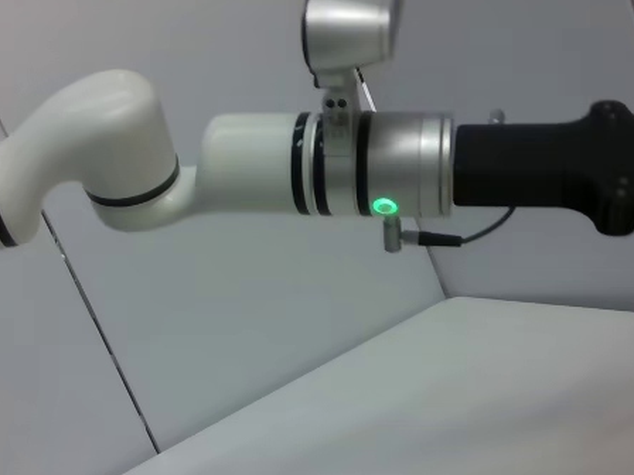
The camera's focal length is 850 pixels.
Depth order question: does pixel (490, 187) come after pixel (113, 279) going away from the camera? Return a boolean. False
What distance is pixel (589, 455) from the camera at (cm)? Approximately 57.9 cm
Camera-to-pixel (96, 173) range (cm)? Approximately 48.5 cm
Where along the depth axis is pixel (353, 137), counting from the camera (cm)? Approximately 46.5 cm
